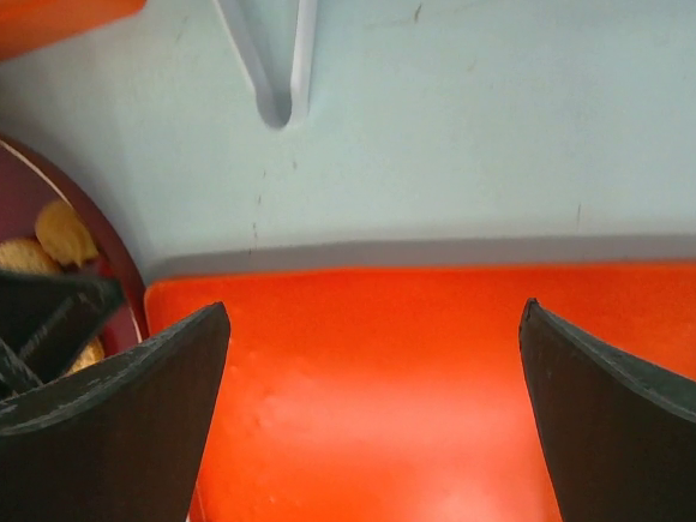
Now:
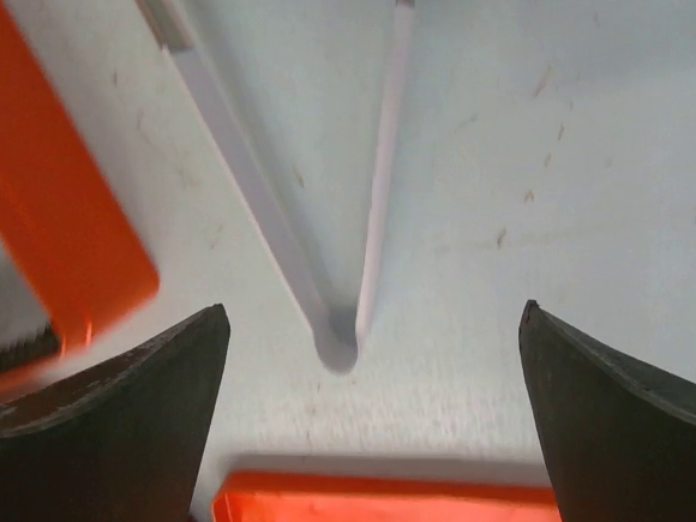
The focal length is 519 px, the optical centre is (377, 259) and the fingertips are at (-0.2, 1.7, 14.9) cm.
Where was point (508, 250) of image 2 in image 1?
[423, 23]
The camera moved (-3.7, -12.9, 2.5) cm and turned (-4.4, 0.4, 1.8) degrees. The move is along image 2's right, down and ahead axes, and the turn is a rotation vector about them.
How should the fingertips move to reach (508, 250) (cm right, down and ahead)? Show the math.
Same point in image 1: (423, 23)
Lens distortion: small
Without the rotation = (423, 23) rotated by (4.4, -0.4, -1.8) degrees = (413, -28)
Disparity in y = -28 - 250 = -278 px
Pixels from centre = -28 - 259 = -287 px
Depth = (focal length × move down - pixels from centre × move ahead) / disparity = (519 × (-12.9) - (-287) × 2.5) / (-278) = (-6695.1 - (-717.5)) / (-278) = -5977.6 / (-278) = 21.5 cm
Right of the camera = (x - centre x) × depth / focal length = (508 - 377) × 21.5 / 519 = 5.4 cm
Down from the camera = (y - centre y) × depth / focal length = (250 - 259) × 21.5 / 519 = -0.4 cm
From the fingertips = (right, down, depth) - fingertips = (5.4, -0.4, 21.5) - (-0.2, 1.7, 14.9) = (5.6, -2.1, 6.6) cm
Would the fingertips close on that exact spot? no
